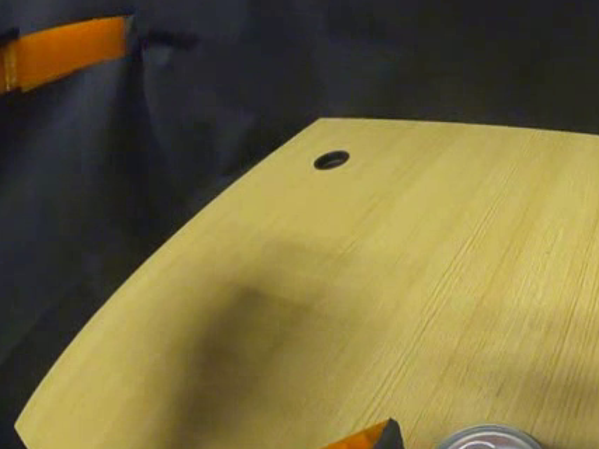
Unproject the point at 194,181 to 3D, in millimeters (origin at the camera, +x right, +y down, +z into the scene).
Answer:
(-213, -91, 867)

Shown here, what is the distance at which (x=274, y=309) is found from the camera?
0.431 m

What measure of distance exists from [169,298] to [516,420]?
414 millimetres

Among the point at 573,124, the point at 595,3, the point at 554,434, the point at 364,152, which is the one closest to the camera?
the point at 554,434

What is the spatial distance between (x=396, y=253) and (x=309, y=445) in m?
0.215

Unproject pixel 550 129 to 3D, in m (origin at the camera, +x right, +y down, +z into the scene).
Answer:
(0.316, -0.147, 0.507)

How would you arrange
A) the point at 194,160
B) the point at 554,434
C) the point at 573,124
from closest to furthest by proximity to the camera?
the point at 554,434
the point at 573,124
the point at 194,160

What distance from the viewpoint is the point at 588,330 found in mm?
267

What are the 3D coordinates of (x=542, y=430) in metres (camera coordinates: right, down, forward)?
(0.139, 0.150, 0.224)

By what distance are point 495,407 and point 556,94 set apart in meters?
0.430

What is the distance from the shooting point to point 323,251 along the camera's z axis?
0.467 meters

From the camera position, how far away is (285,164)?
0.665 m

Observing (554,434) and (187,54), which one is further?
(187,54)

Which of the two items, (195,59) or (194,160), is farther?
(194,160)

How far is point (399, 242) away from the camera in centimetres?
42.9

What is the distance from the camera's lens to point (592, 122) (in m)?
0.462

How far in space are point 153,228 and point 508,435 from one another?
0.913 m

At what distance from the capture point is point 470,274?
1.175ft

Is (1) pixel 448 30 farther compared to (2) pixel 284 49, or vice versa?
(2) pixel 284 49

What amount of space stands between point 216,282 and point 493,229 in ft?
1.011

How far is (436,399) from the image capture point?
0.280m

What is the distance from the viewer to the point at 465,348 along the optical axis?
302mm

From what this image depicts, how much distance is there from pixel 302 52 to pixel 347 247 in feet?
1.157
